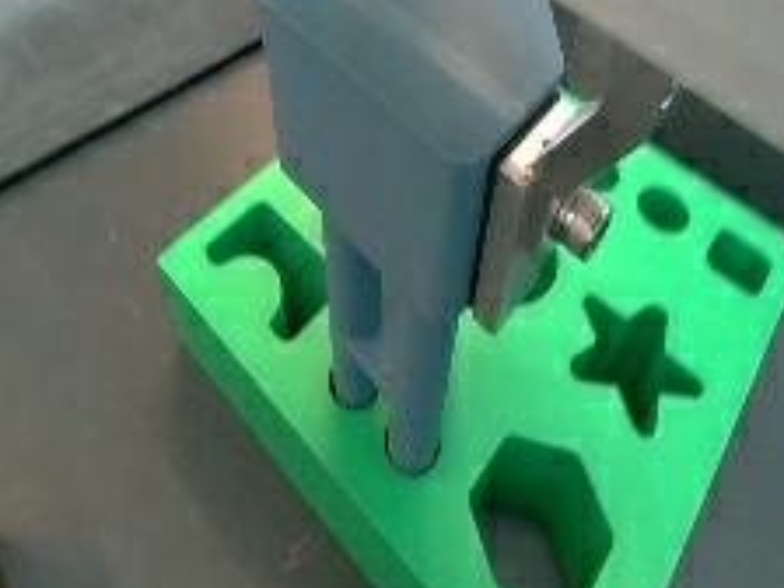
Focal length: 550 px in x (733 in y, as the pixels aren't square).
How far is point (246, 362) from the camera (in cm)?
23.2
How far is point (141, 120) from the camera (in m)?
0.386
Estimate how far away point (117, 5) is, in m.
0.381
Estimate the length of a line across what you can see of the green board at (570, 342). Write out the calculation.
Actual size ≈ 24.1 cm
Opposite edges: (335, 531), (739, 207)
Apparent size = √((739 − 335)² + (531 − 207)²) = 518 px
